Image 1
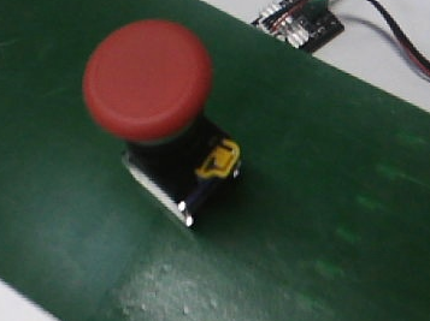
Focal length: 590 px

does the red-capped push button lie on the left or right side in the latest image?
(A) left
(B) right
(A) left

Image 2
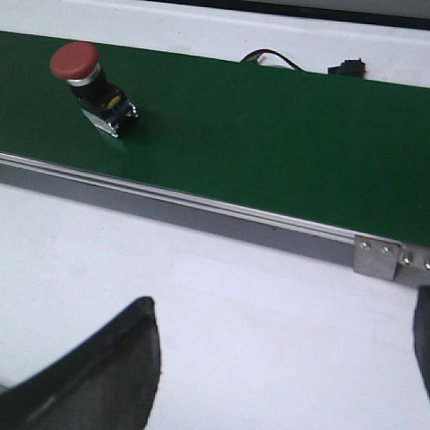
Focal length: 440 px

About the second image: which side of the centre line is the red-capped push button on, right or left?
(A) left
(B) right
(A) left

